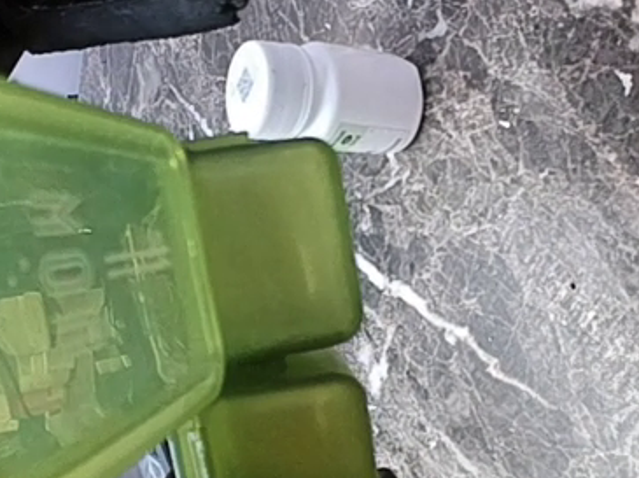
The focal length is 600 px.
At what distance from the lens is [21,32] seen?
11.8 cm

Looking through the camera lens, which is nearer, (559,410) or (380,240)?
(559,410)

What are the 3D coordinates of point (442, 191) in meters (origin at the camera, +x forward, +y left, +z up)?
(0.164, -0.034, 0.013)

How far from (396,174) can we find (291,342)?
117 millimetres

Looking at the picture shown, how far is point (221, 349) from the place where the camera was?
0.221 feet

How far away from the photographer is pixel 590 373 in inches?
5.01

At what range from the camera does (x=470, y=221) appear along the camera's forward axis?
0.16 m

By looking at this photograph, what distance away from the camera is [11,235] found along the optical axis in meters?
0.04

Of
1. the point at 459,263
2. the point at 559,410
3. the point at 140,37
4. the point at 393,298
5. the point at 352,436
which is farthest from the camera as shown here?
the point at 393,298

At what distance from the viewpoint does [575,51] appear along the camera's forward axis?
12.3 centimetres

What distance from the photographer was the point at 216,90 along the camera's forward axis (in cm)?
28.3

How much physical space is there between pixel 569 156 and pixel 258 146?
0.09 metres

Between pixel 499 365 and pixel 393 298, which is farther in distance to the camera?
pixel 393 298

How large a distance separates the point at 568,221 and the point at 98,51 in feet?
1.58

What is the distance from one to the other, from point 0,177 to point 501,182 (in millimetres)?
125

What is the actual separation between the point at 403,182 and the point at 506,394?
6.8 cm

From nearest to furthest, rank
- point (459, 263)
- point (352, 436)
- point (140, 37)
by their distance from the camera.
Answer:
point (352, 436)
point (140, 37)
point (459, 263)

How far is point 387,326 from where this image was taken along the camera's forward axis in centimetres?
19.0

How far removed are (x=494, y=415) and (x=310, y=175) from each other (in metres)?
0.11

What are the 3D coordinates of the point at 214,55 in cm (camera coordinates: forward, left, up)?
(28.3, 5.1, 9.0)

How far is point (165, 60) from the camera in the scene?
344 mm

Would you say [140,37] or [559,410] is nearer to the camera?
[140,37]

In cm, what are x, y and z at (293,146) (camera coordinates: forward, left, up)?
(7.1, 0.3, 1.1)
